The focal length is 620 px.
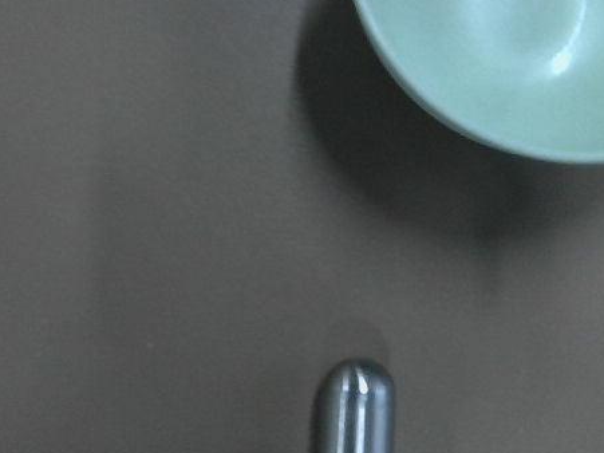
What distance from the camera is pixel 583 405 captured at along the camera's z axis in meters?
0.22

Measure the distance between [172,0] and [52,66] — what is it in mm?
47

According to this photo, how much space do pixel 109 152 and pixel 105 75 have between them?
0.088 feet

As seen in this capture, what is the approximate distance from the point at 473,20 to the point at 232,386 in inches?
6.01

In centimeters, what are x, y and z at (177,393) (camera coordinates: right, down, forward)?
(-4.2, 5.7, 21.7)

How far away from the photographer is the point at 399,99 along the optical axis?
219 millimetres

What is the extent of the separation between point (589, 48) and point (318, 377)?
0.490 ft

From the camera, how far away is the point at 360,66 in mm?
219

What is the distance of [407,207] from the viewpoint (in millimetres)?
219

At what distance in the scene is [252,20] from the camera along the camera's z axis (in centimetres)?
21.9

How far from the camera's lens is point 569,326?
21.9cm

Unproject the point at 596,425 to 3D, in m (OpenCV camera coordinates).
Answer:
(0.106, 0.071, 0.218)

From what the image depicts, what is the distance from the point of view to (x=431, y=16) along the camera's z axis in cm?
20.8

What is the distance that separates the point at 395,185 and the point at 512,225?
0.147 ft

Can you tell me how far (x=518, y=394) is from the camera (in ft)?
0.72

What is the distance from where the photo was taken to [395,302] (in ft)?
0.72

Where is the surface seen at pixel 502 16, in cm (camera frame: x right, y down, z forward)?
(7.1, -7.4, 21.3)

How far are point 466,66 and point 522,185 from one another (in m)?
0.05
